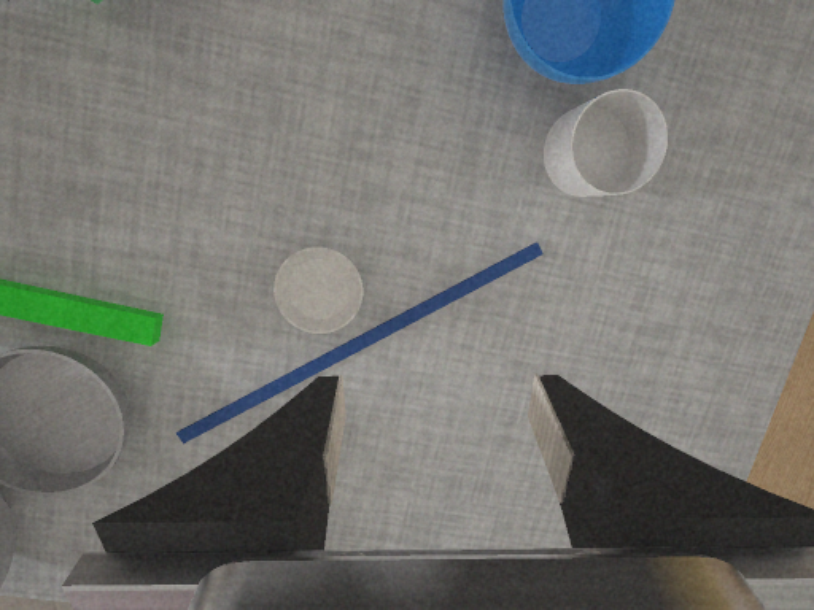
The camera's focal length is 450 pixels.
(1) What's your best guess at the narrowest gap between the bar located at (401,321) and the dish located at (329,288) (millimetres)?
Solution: approx. 13 millimeters
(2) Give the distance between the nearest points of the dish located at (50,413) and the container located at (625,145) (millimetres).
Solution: approx. 299 millimeters
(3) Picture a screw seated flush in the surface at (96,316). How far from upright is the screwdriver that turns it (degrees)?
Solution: approx. 0°
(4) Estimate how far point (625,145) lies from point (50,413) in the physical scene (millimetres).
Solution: approx. 401 millimeters
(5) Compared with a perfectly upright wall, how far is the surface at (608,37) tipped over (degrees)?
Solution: approx. 43°
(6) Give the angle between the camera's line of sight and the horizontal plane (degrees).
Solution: approx. 77°
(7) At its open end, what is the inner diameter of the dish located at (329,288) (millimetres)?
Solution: approx. 52 millimeters
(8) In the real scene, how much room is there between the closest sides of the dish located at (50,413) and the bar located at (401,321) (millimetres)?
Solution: approx. 27 millimeters
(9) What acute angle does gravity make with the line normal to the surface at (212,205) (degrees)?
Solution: approx. 0°
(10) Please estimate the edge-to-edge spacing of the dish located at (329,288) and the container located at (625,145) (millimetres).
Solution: approx. 134 millimeters
